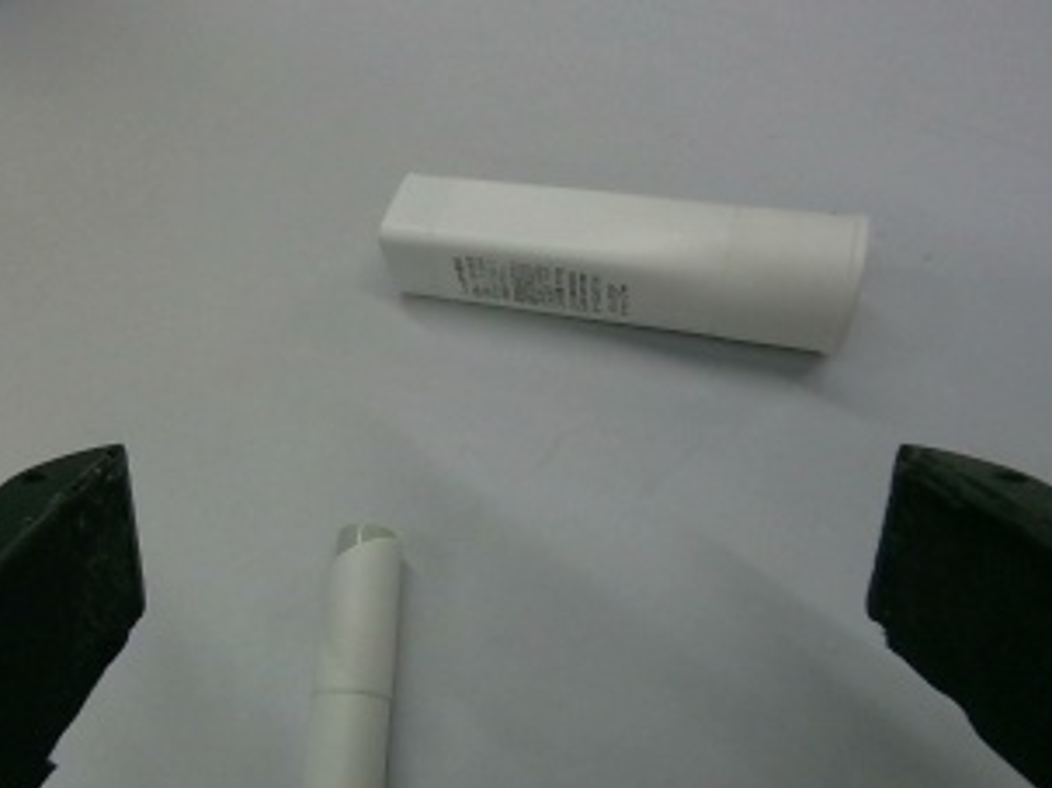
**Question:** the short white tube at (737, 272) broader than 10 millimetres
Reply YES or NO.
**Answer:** YES

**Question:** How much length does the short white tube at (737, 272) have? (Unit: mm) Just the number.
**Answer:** 86

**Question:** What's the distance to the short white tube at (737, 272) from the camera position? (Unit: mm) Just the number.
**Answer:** 129

